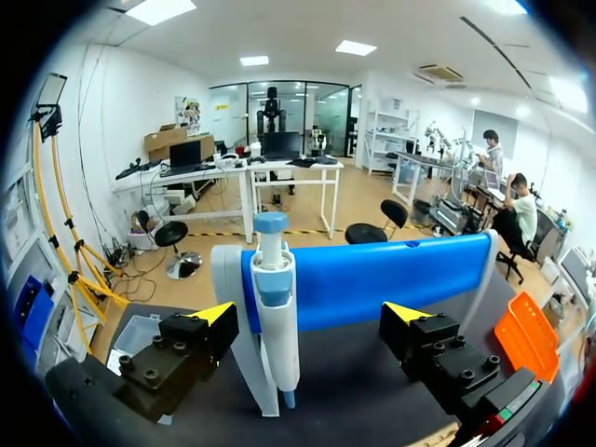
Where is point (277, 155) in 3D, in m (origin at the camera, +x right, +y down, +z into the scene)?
(-0.288, -0.724, 1.736)

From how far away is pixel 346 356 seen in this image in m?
0.305

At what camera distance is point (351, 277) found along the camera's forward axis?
0.452 feet

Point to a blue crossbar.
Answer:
(372, 280)

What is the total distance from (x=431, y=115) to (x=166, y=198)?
5933mm

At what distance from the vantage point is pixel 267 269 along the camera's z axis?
3.90 inches

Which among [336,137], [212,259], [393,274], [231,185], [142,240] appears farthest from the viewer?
[336,137]

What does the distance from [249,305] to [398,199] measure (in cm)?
330.0

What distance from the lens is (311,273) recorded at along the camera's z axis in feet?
0.433

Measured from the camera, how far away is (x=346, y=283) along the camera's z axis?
0.455 feet

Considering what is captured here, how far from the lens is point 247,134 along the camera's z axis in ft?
15.983

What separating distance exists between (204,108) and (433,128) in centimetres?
510.8

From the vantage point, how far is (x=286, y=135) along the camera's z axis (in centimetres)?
176.1

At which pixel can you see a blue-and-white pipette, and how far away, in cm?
[272,308], 9.9 cm

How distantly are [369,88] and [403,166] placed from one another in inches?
76.73

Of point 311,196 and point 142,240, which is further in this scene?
point 311,196

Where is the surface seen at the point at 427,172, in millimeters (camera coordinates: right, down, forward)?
(3169, -1603, 4363)

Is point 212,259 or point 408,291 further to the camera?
point 408,291

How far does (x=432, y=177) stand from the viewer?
4.473 meters
